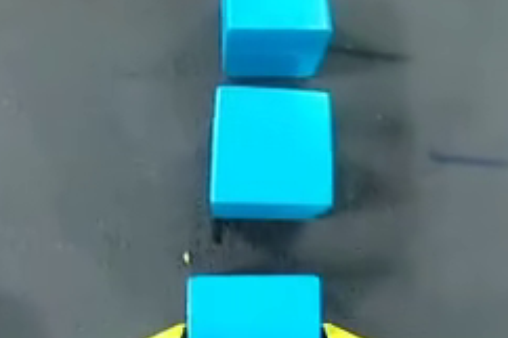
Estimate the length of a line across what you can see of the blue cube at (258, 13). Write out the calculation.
Actual size ≈ 3.0 cm
Endpoints: (221, 13), (328, 13)
Size in the image = 328 - 221 = 107 px
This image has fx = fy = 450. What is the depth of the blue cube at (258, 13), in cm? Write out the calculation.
Distance from the camera = focal length · actual size / size in the image = 450 · 3.0 / 107 = 12.6 cm
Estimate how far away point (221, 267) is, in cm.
12.9
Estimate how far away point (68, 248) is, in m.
0.124
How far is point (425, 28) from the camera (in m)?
0.158
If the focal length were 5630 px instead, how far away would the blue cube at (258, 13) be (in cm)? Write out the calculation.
Distance from the camera = focal length · actual size / size in the image = 5630 · 3.0 / 107 = 157.9 cm
